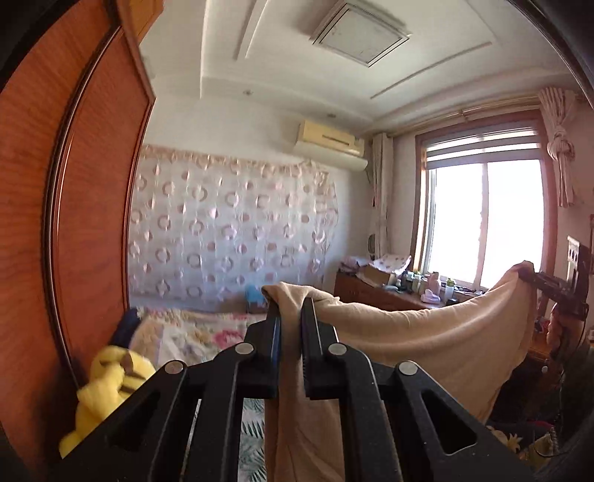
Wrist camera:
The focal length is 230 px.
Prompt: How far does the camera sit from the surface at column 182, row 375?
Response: About 6cm

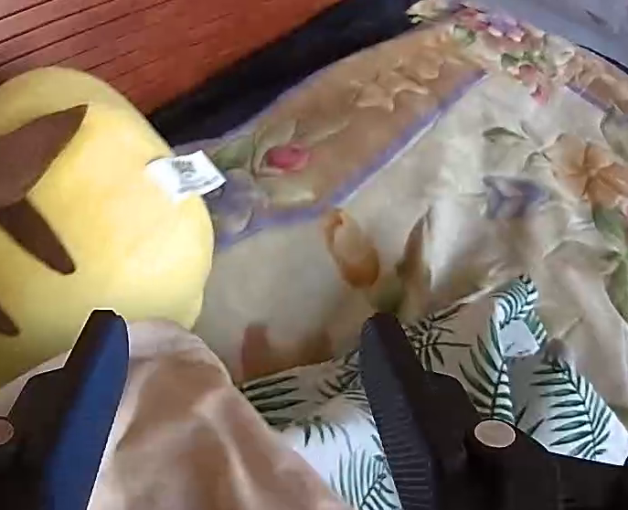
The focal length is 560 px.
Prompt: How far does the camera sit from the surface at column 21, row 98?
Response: About 33cm

